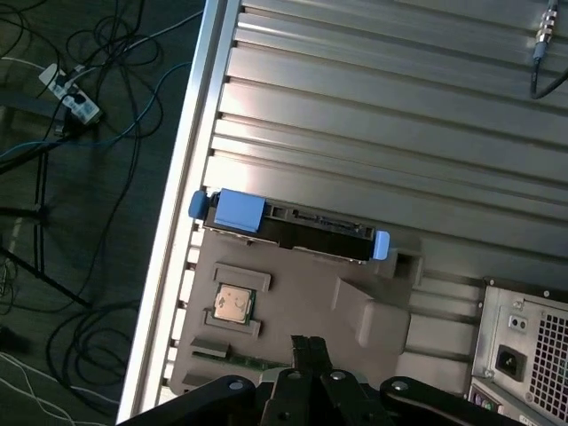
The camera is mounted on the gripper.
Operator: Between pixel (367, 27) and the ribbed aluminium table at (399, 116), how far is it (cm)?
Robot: They're about 10.3 cm apart.
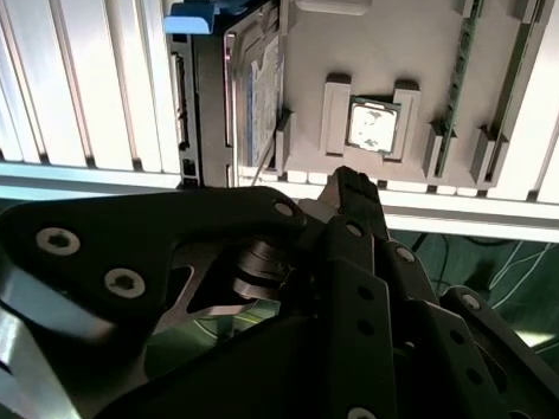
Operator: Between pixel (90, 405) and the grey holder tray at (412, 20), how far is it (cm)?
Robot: They're about 29.8 cm apart.
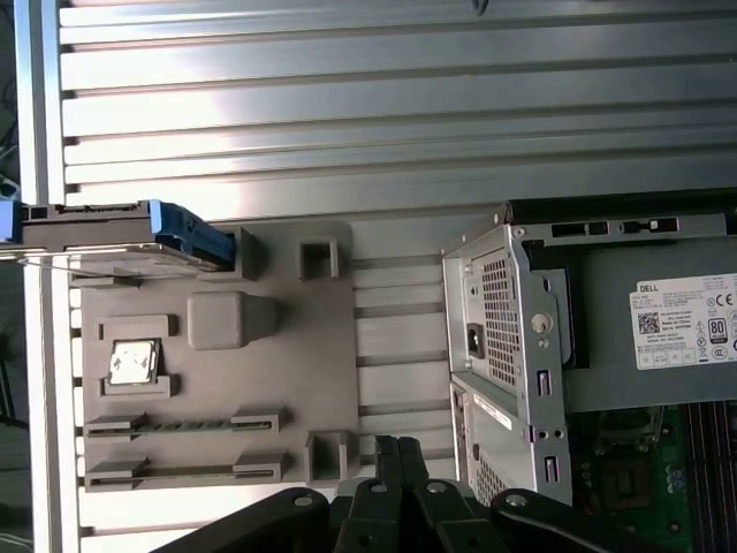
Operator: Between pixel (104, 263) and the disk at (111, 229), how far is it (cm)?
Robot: They're about 6.2 cm apart.
